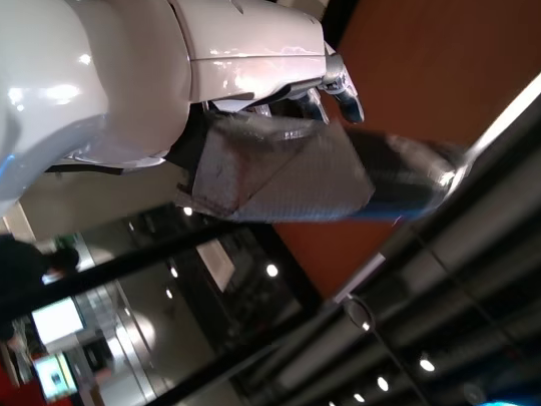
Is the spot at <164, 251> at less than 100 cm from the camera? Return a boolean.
True

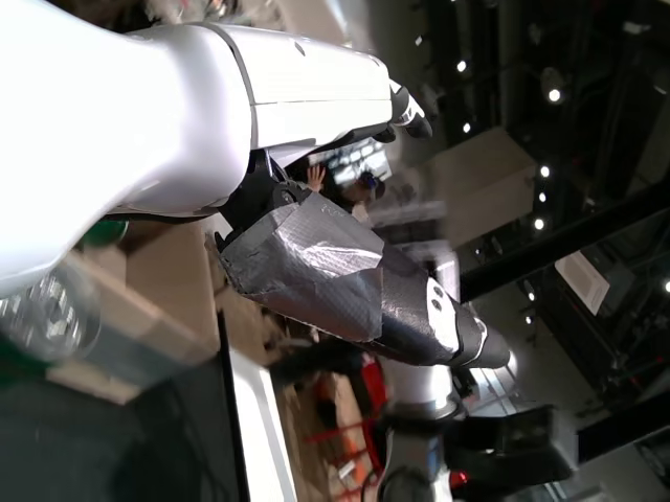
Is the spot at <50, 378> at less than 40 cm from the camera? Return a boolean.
True

